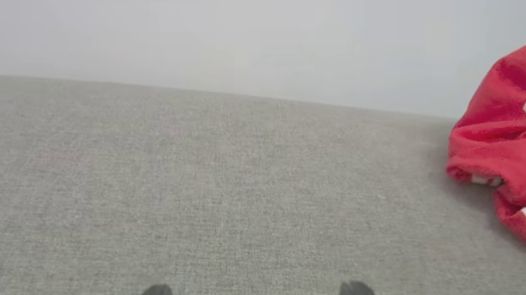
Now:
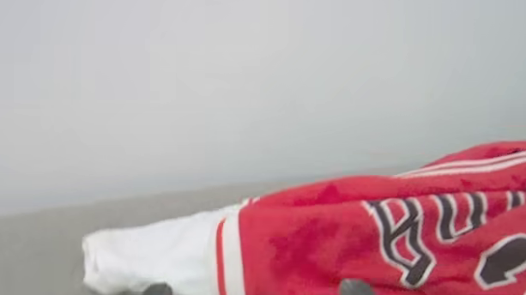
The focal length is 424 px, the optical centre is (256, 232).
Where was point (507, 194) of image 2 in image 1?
moved
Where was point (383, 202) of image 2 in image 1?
moved
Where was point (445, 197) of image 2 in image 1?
moved
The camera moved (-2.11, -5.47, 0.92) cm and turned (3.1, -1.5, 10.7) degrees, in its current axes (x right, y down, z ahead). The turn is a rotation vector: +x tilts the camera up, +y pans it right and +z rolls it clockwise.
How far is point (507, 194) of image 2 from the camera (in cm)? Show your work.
Match in image 1: it moved, so can't triangulate
Depth by eye ≈ 22.5 cm
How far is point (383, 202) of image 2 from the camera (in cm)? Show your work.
Match in image 1: it moved, so can't triangulate
Depth by eye ≈ 22.5 cm
